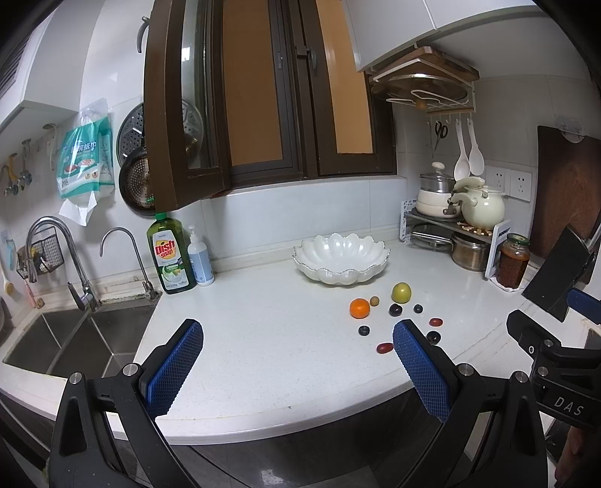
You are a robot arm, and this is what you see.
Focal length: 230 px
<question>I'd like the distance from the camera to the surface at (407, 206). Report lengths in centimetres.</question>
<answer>79.3 cm</answer>
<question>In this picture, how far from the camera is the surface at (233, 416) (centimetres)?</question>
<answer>27.5 cm</answer>
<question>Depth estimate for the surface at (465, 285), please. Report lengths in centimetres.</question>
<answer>52.0 cm</answer>
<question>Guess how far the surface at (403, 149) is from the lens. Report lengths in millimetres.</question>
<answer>798 mm</answer>
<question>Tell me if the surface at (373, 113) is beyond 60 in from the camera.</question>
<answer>No</answer>
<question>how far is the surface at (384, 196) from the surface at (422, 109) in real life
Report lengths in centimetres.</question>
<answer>37.8 cm</answer>
